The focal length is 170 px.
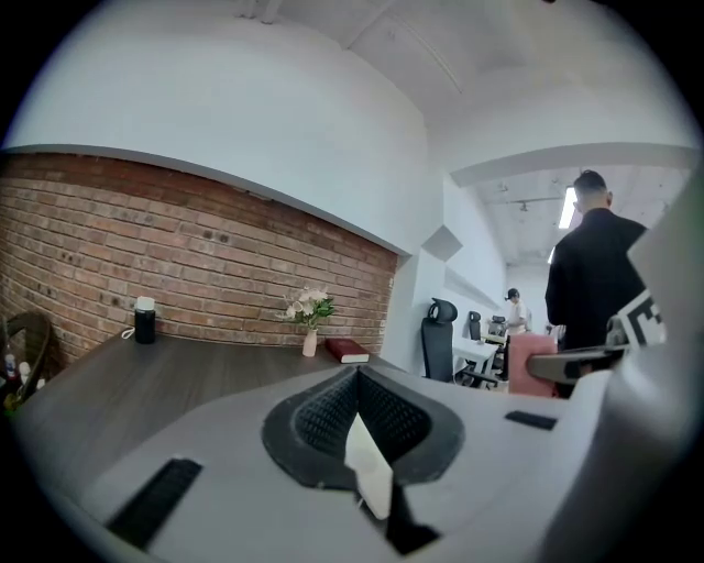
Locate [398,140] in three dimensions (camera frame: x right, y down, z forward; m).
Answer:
(0.328, -1.085, 1.003)

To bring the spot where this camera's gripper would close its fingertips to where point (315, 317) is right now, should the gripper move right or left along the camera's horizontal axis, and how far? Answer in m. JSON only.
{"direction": "left", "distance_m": 0.180}

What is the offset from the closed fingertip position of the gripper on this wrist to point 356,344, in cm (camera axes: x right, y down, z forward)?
(0.0, 29.5, 78.2)

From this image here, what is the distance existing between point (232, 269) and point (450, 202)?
1.394 metres

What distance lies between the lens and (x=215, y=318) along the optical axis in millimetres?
573

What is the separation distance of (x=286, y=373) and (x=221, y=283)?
460 mm

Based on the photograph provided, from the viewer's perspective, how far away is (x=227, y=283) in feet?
1.979

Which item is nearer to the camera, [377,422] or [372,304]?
[377,422]

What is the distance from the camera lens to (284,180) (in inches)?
23.38

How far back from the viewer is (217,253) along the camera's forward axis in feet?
1.877

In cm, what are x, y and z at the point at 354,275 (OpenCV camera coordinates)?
(-0.4, -4.5, 100.9)

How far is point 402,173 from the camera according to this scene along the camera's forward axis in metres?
1.024

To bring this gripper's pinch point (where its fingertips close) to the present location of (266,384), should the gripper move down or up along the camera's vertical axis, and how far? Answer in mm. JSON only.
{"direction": "down", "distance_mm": 259}

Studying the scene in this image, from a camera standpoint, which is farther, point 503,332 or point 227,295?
point 503,332

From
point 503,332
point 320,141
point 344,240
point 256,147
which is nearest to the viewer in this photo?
point 256,147

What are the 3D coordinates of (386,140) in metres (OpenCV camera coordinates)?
(0.217, -0.993, 0.928)

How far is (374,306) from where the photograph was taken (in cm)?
111.9

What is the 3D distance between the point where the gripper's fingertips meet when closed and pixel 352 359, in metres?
0.696

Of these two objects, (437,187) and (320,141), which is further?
(437,187)

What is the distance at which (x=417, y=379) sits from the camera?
0.086 meters

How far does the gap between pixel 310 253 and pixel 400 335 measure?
791 mm

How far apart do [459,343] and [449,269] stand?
81.0 centimetres

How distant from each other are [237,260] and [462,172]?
1.589m

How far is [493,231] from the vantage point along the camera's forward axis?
2.872 meters

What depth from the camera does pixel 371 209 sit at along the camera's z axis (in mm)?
877

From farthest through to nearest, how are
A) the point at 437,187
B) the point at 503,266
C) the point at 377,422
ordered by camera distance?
the point at 503,266
the point at 437,187
the point at 377,422

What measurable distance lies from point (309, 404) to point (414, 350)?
46.78 inches
